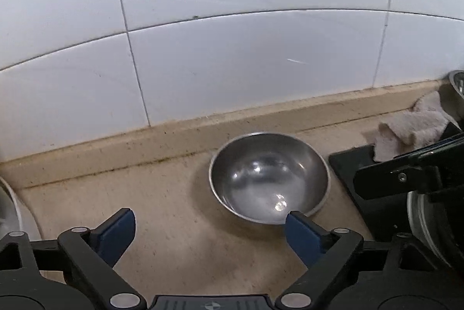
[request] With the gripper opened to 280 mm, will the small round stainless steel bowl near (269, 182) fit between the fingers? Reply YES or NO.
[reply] YES
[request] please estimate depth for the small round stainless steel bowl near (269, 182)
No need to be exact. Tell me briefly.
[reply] It's 296 mm away.
